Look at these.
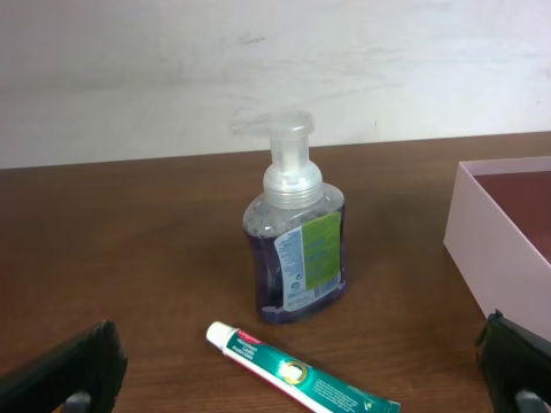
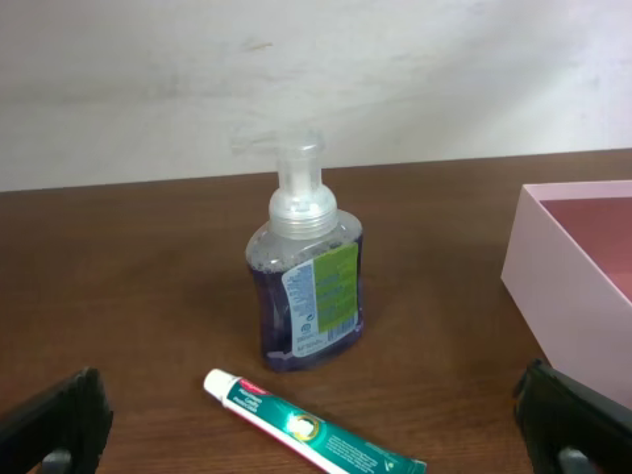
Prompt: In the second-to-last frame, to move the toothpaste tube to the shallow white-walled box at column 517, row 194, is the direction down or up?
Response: up

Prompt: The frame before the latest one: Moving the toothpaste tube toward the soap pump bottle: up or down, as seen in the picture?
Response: up

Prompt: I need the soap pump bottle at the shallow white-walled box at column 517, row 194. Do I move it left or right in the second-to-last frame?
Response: right

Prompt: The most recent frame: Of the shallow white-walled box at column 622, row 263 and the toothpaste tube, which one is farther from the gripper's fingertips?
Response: shallow white-walled box

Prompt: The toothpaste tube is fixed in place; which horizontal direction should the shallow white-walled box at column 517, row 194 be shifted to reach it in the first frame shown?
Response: left

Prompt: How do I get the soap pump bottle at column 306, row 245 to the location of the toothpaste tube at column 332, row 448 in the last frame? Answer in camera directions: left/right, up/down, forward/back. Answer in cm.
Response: 1.5 right, 11.4 down and 1.5 back

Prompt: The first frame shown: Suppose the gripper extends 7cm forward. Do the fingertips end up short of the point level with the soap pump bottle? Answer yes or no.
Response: Yes.

